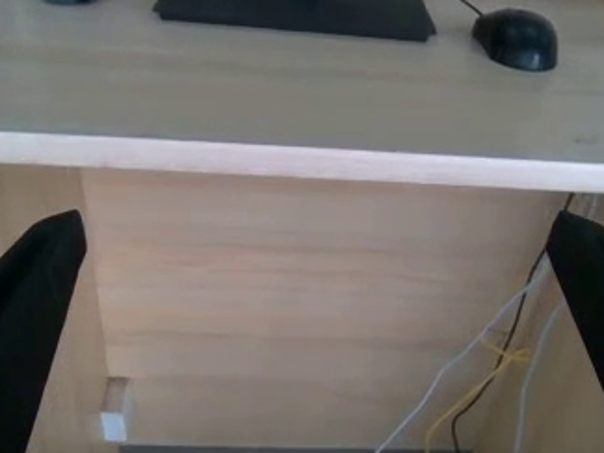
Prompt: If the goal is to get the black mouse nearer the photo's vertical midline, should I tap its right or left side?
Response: right

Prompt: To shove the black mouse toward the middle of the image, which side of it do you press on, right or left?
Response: right

